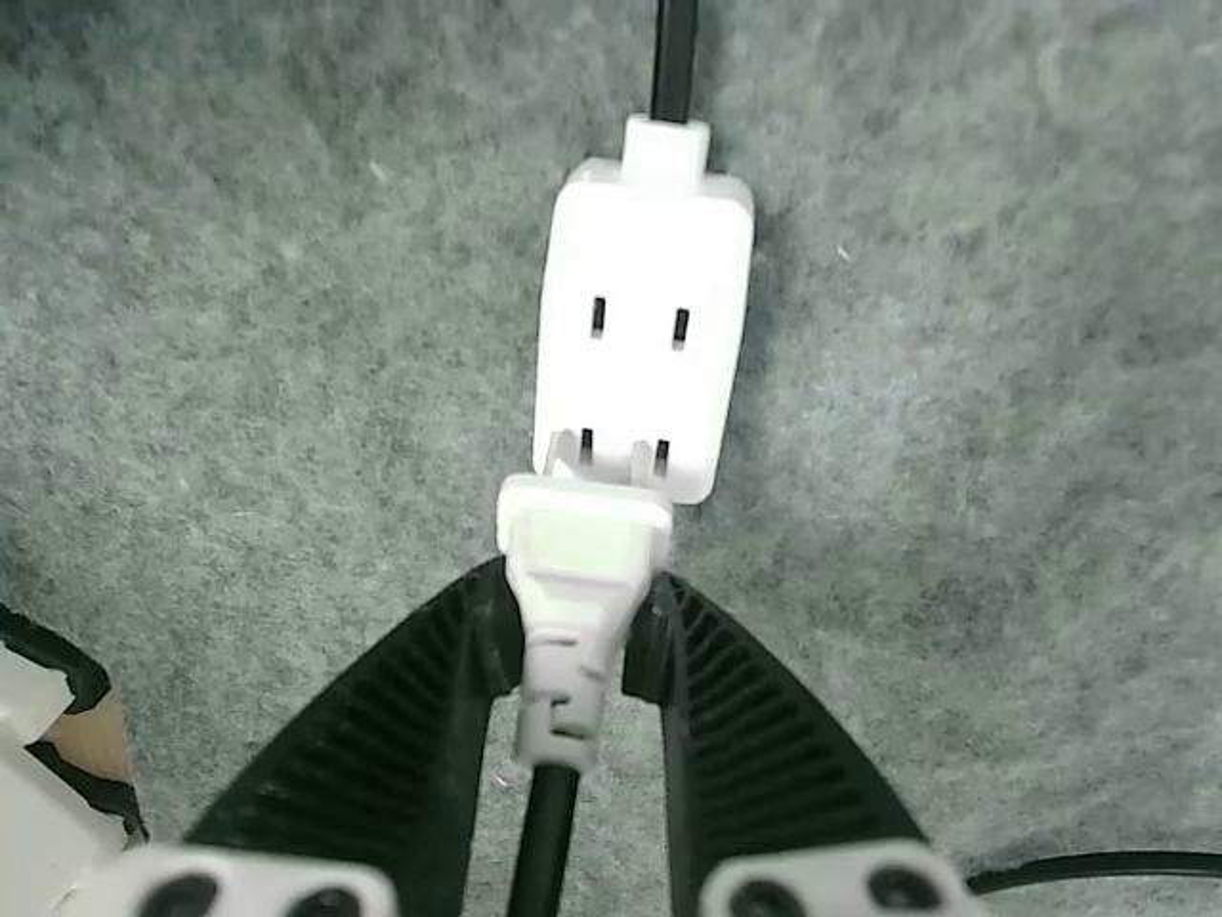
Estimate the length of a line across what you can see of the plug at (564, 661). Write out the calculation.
Actual size ≈ 3.8 cm
Edge pixels: (552, 763), (587, 486)
Apparent size = sqrt((587 - 552)^2 + (763 - 486)^2) = 279 px
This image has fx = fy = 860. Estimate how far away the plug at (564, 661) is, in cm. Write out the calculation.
Distance = focal length * actual size / apparent size = 860 * 3.8 / 279 = 11.7 cm
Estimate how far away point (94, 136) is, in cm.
14.1
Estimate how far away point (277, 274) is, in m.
0.150
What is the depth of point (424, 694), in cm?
9.8
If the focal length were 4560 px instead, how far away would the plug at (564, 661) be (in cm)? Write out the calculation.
Distance = focal length * actual size / apparent size = 4560 * 3.8 / 279 = 62.1 cm
